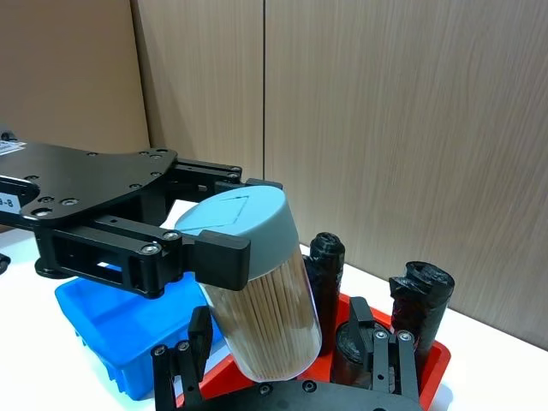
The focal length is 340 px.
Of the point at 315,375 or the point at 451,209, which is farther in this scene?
the point at 451,209

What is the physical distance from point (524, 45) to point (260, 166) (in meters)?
0.451

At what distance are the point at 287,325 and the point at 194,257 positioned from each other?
55mm

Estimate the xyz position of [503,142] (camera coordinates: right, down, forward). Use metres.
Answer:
(0.280, -0.077, 0.405)

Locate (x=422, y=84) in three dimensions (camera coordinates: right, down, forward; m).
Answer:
(0.199, -0.161, 0.444)

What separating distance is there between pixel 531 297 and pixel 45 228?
54.0 cm

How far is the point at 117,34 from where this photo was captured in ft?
2.539

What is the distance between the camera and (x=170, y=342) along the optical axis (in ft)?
1.223

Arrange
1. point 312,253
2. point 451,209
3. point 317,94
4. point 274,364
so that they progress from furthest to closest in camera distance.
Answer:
point 317,94, point 451,209, point 312,253, point 274,364

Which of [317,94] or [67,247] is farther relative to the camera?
[317,94]

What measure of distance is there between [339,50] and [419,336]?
1.334 ft

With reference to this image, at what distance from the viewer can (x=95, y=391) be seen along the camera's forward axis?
380 millimetres

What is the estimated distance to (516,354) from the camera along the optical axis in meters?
0.442

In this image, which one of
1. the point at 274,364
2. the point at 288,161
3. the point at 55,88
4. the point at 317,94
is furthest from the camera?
the point at 55,88

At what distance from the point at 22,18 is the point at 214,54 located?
1.195ft

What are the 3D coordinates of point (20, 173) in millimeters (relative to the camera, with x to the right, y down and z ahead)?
(-107, -14, 141)

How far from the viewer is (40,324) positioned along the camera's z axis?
47.2cm

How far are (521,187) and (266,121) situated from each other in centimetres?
41.6

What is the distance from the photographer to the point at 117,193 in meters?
0.134

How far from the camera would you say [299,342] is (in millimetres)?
152

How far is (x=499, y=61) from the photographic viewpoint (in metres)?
0.384

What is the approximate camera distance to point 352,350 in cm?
24.0

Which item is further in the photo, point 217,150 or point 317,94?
point 217,150
